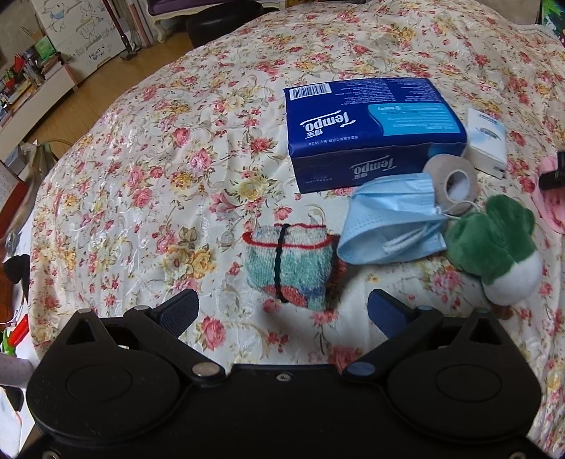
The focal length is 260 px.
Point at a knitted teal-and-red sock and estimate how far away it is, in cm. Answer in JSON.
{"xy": [289, 264], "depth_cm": 15.6}
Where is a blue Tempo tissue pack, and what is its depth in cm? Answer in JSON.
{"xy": [370, 131], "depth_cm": 18.1}
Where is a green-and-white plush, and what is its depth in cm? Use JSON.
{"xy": [497, 247], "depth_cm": 13.1}
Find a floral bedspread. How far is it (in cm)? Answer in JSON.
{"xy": [159, 169], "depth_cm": 26.3}
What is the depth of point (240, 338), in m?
0.184
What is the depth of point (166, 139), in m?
0.278
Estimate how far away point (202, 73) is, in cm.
37.1
